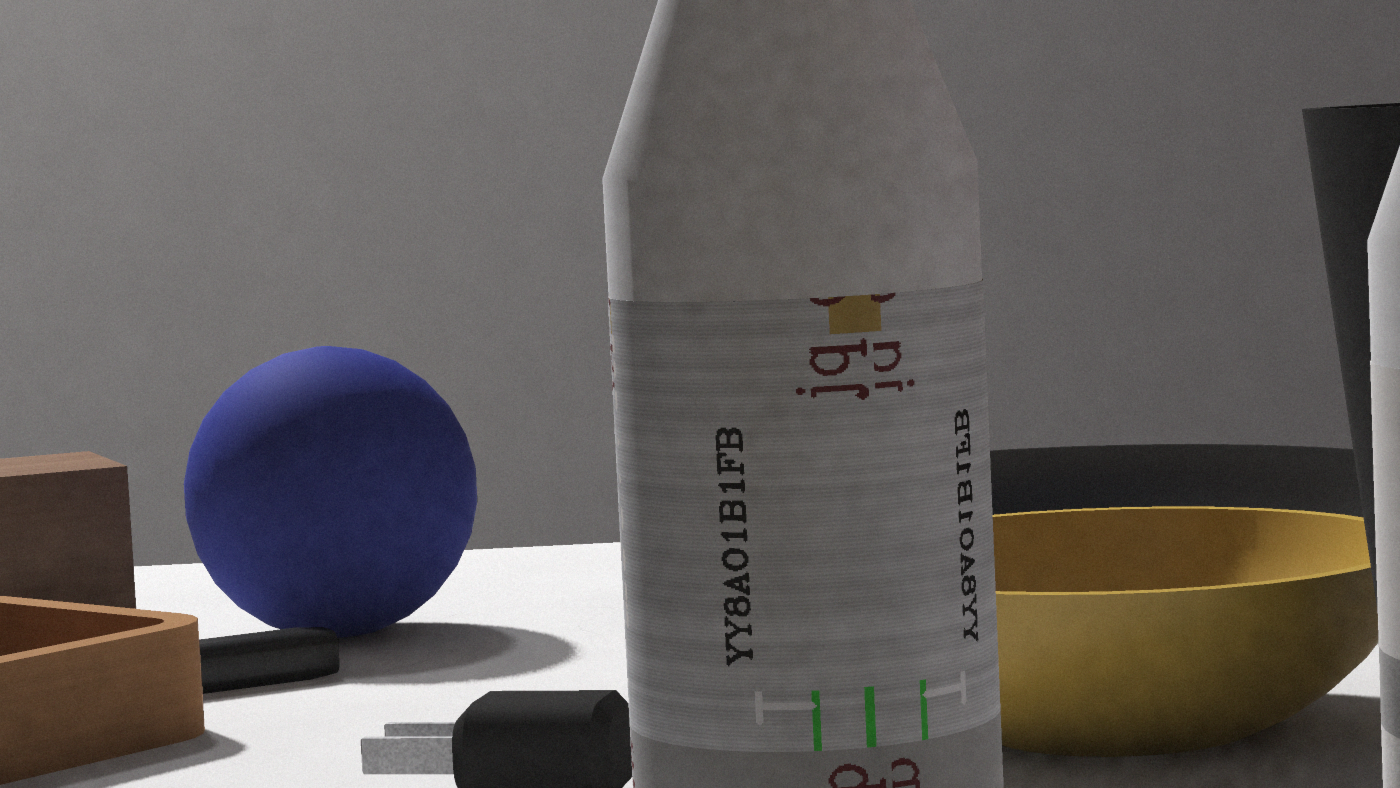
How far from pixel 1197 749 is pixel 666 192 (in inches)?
8.18

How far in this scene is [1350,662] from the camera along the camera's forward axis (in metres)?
0.56

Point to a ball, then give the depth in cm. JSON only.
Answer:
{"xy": [330, 491], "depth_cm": 70.1}

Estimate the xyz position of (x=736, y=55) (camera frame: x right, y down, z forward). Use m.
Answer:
(0.005, -0.042, 0.399)

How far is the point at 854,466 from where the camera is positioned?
397 millimetres

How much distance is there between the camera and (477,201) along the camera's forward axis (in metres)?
3.52

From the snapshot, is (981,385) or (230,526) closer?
(981,385)

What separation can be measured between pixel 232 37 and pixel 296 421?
9.207 feet

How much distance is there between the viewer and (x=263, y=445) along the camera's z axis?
705 millimetres

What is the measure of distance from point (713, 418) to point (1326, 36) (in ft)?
11.20

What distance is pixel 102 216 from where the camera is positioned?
3.44 m

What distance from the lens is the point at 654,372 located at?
40.4 centimetres

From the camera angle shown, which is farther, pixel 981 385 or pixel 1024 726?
pixel 1024 726

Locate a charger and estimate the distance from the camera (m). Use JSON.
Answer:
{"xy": [515, 742], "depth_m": 0.538}

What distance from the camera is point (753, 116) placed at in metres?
0.40

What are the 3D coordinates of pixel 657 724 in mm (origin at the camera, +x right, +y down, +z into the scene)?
(-5, 42, 411)

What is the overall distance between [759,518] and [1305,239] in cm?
340.4

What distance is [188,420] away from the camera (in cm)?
347.5

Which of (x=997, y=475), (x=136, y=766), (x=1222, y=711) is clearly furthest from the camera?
(x=997, y=475)
